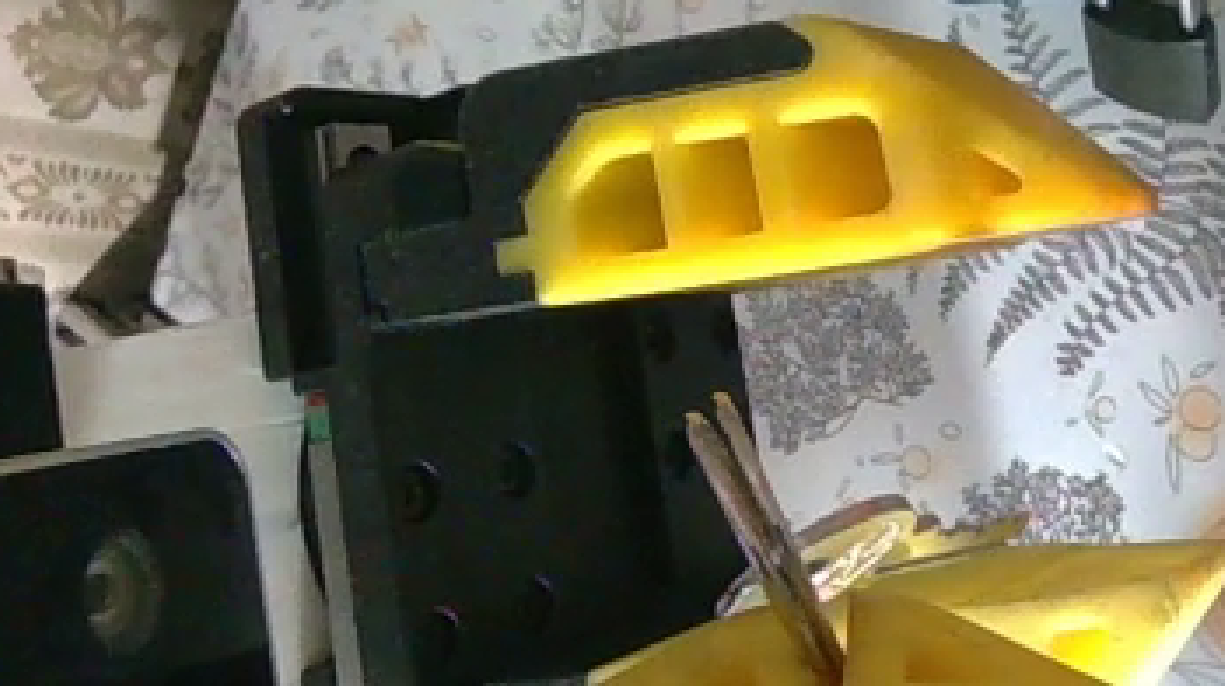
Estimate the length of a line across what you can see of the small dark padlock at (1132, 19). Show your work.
Real size ≈ 2.9 cm
Endpoints: (1086, 19), (1209, 19)
Apparent size = 1209 − 1086 = 123 px
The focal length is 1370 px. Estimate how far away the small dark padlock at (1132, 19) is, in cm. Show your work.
Depth = focal length × real size / apparent size = 1370 × 2.9 / 123 = 32.3 cm
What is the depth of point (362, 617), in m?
0.15
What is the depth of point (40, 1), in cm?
63.0
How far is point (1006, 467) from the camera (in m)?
0.36
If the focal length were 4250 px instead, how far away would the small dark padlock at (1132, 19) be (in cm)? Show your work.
Depth = focal length × real size / apparent size = 4250 × 2.9 / 123 = 100.2 cm
